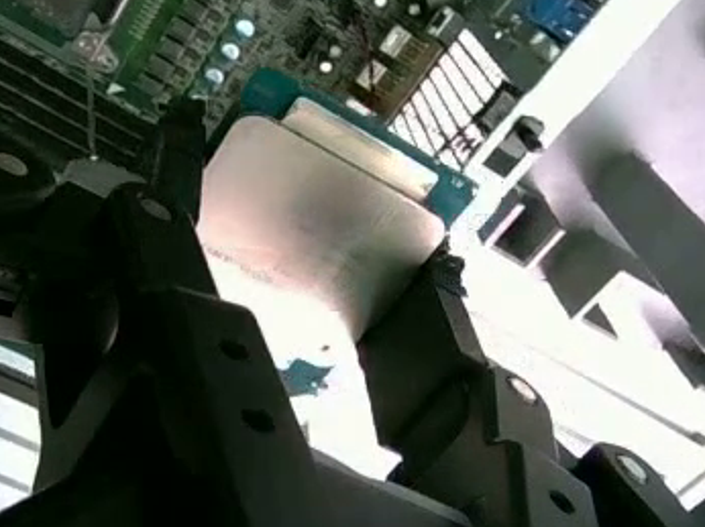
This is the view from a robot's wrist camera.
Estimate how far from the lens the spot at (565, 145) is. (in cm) 43.2
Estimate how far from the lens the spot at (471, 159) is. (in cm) 24.7
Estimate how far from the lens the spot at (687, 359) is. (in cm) 50.6
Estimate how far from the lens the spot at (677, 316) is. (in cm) 49.9
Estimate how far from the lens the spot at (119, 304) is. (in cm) 9.4
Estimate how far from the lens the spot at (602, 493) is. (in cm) 11.3
